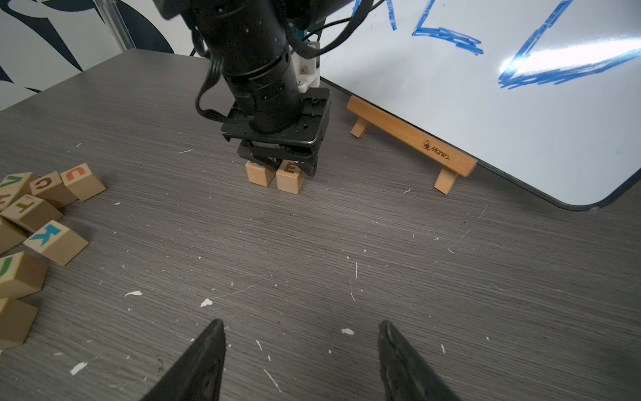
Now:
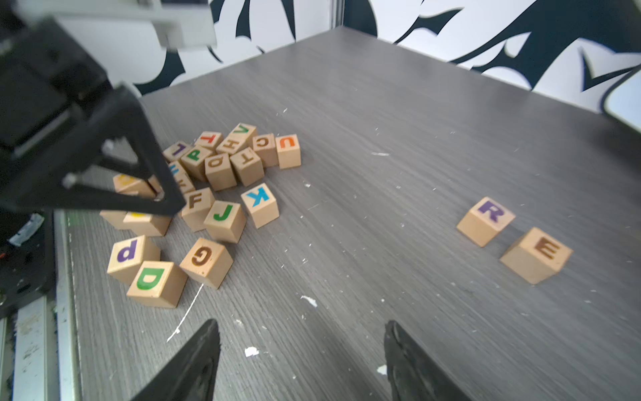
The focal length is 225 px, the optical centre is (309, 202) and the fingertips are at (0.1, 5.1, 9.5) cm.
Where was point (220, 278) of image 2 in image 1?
[24, 331]
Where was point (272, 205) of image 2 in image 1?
[68, 235]
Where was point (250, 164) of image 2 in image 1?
[31, 209]
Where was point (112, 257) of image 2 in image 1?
out of view
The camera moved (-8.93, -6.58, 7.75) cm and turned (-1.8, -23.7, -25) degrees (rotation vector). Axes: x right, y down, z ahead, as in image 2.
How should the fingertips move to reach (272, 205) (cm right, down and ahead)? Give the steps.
In image 1: (68, 235)
Lens distortion: small
Corrected for the turn = (68, 235) rotated by (1.8, 23.7, 25) degrees = (217, 159)
Disparity in x = 217 - 272 = -55 px
Pixels from centre = 217 - 309 = -92 px
Depth = (focal length * move right - pixels from centre * move ahead) / disparity = (225 * (-8.93) - (-92) * 7.75) / (-55) = (-2009.25 - (-713)) / (-55) = -1296.25 / (-55) = 23.6 cm
Right of the camera = (x - centre x) * depth / focal length = (272 - 309) * 23.6 / 225 = -3.9 cm
Down from the camera = (y - centre y) * depth / focal length = (205 - 202) * 23.6 / 225 = 0.3 cm
From the fingertips = (right, down, depth) - fingertips = (-3.9, 0.3, 23.6) - (0.1, 5.1, 9.5) = (-4.0, -4.8, 14.1) cm
Between the fingers? no
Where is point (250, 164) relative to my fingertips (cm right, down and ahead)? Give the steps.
In image 1: (31, 209)
Lens distortion: small
Corrected for the turn = (31, 209) rotated by (1.8, 23.7, 25) degrees = (206, 133)
Disparity in x = 206 - 250 = -44 px
Pixels from centre = 206 - 309 = -103 px
Depth = (focal length * move right - pixels from centre * move ahead) / disparity = (225 * (-8.93) - (-103) * 7.75) / (-44) = (-2009.25 - (-798.25)) / (-44) = -1211 / (-44) = 27.5 cm
Right of the camera ~ -7.3 cm
Down from the camera ~ -4.3 cm
From the fingertips = (right, down, depth) - fingertips = (-7.3, -4.3, 27.5) - (0.1, 5.1, 9.5) = (-7.4, -9.4, 18.0) cm
Between the fingers? no
